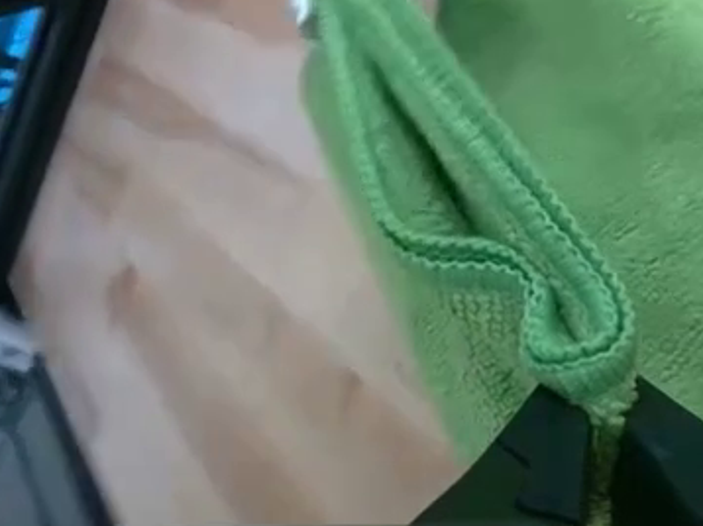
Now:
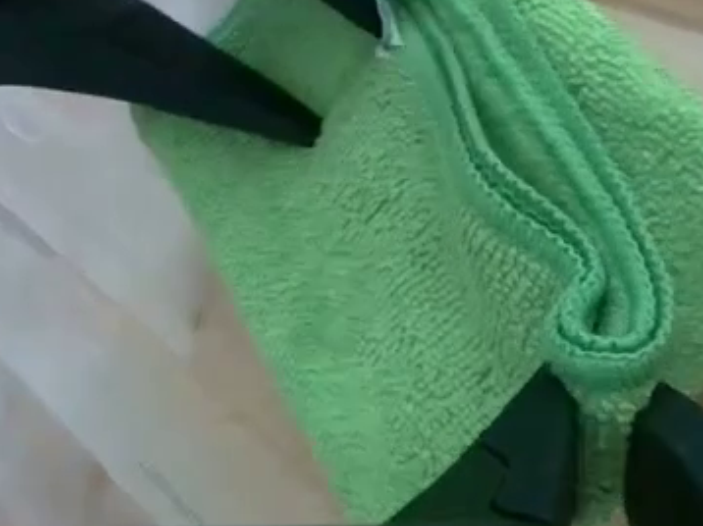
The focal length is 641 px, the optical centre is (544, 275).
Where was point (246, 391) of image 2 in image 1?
hidden
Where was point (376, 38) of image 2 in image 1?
out of view
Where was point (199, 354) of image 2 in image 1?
hidden
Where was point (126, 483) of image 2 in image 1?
[380, 381]
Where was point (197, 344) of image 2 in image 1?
hidden
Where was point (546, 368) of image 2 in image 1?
on the gripper
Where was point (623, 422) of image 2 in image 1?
on the gripper
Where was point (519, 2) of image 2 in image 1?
out of view
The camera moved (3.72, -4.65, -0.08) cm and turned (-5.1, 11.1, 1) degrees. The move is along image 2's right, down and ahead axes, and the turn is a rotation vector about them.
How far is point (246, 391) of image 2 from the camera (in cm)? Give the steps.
In image 1: hidden, so can't triangulate
Depth: about 17.5 cm
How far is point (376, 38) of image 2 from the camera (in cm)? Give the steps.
In image 1: out of view, so can't triangulate
Depth: about 14.7 cm
